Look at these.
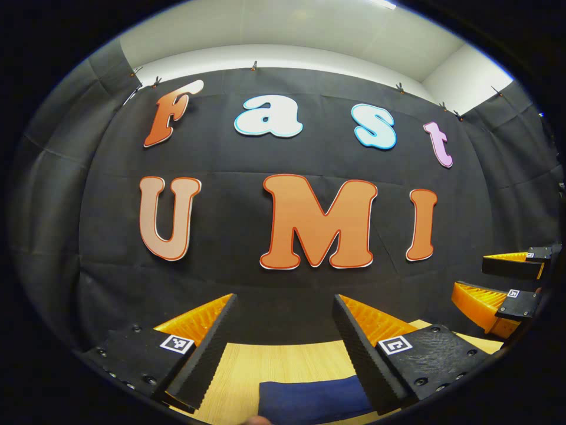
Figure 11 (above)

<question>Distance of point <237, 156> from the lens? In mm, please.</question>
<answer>535 millimetres.</answer>
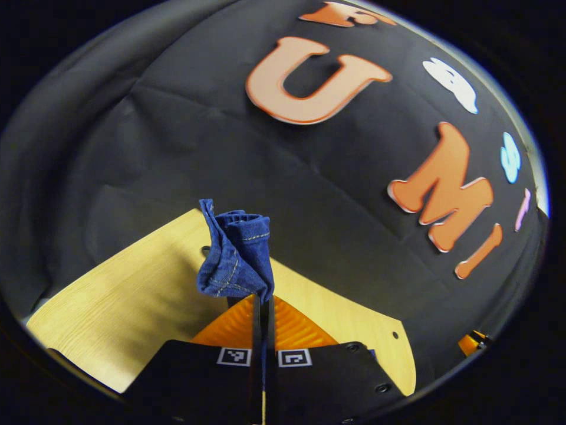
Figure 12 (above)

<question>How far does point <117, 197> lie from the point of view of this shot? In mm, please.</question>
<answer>364 millimetres.</answer>
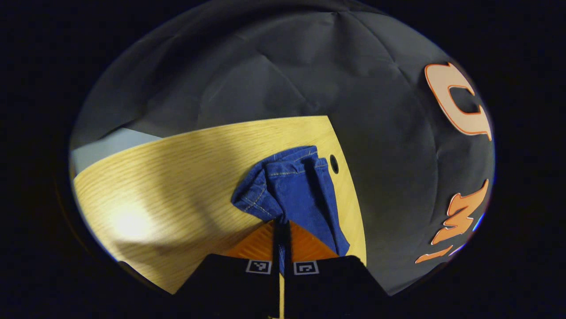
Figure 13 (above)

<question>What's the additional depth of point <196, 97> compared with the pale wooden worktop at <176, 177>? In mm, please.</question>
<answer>246 millimetres.</answer>
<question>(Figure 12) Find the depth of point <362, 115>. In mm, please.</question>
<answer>350 millimetres.</answer>
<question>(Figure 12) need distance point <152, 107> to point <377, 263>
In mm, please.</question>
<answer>825 millimetres.</answer>
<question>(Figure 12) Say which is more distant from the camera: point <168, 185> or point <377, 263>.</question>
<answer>Point <377, 263>.</answer>
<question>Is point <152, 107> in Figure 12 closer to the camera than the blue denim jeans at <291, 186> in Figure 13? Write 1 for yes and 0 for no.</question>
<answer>0</answer>
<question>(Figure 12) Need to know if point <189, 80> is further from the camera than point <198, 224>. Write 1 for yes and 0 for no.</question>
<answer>0</answer>
